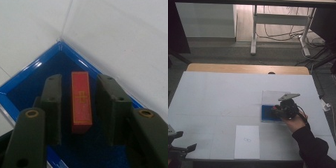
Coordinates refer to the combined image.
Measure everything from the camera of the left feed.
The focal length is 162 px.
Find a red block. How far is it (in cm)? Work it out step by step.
Pixel: (81, 101)
Edges: (70, 103), (90, 102)
Span in the image = √((90 − 70)² + (103 − 102)²) = 20 px
Real span ≈ 1.1 cm
Distance = focal length × real span / span in the image = 162 × 1.1 / 20 = 8.9 cm
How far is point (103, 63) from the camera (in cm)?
16.9
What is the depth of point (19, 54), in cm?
17.6
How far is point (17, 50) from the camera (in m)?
0.178
